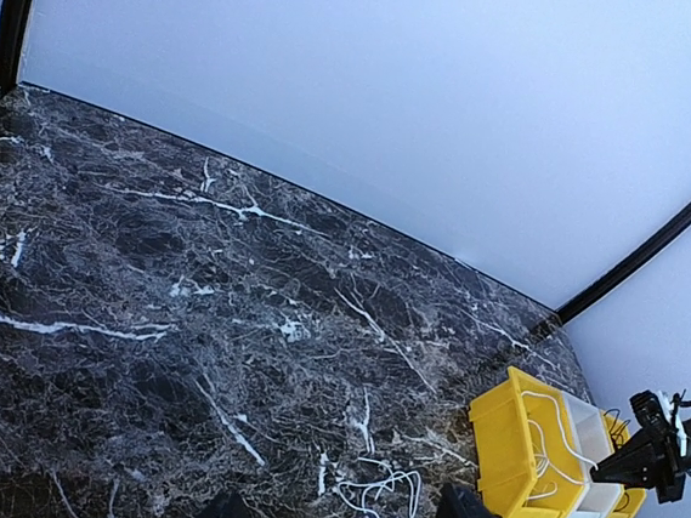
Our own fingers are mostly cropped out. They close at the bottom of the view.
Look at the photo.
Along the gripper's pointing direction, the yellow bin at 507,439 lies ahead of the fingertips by 25.0 cm.
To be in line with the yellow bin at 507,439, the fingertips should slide 18.8 cm to the right.
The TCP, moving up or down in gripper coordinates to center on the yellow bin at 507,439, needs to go 23.2 cm down.
